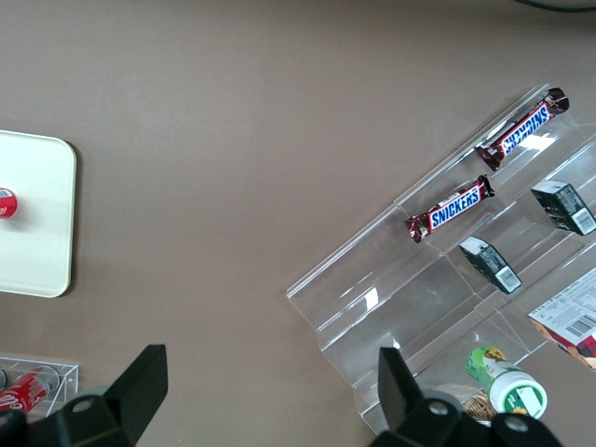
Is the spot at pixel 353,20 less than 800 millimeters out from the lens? Yep.
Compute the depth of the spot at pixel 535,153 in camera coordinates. 563 millimeters.
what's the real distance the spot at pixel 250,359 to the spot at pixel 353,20 569 millimeters.
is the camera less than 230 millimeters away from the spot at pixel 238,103 Nope.
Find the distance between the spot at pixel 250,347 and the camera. 627 millimeters.
